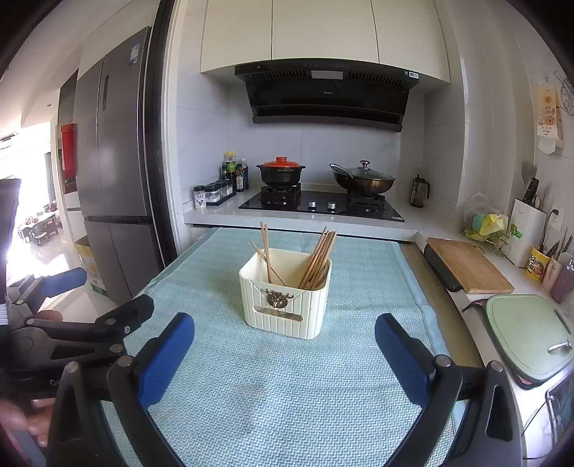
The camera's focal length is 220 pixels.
Input: From this vantage point, how far off is the point at 372,272?
Output: The distance between the lens and the point at 372,272 is 63.1 cm.
Input: The point at 147,254 is how far from the camera?
Output: Relative to the camera, the point at 147,254 sits at a depth of 104.5 cm.
Input: How long would a straight line from the point at 358,328 to the point at 147,254 be?
Output: Measured in 3D, the distance from the point at 358,328 to the point at 147,254 is 110.1 cm.
Input: How far does the camera sit from the point at 410,185?
Output: The range from the camera to the point at 410,185 is 120.1 cm.
Input: Judge whether the point at 329,101 lies more than 60 cm away from the camera.
Output: yes
Input: Camera-to-point at 282,83 range?
Output: From the lens, the point at 282,83 is about 93.4 cm away.
